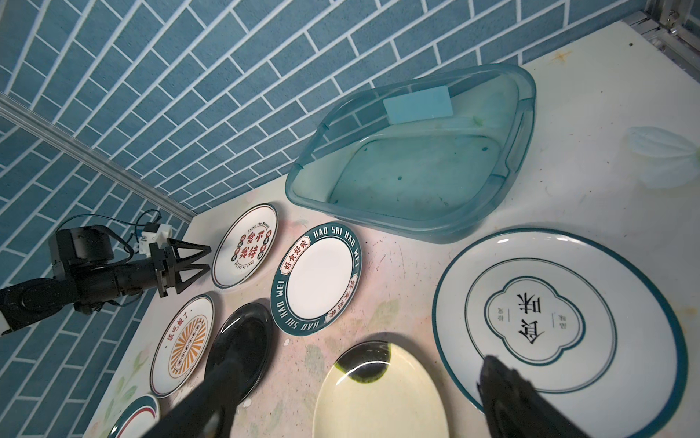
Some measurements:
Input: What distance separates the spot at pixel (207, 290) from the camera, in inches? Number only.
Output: 23.1
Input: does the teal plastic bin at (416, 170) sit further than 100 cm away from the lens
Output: Nope.
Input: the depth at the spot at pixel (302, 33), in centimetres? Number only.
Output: 45.0
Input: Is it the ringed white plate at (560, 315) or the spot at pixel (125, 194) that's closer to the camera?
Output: ringed white plate at (560, 315)
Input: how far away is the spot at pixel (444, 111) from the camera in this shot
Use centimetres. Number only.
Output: 41.0
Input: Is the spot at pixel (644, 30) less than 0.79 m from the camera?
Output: Yep.
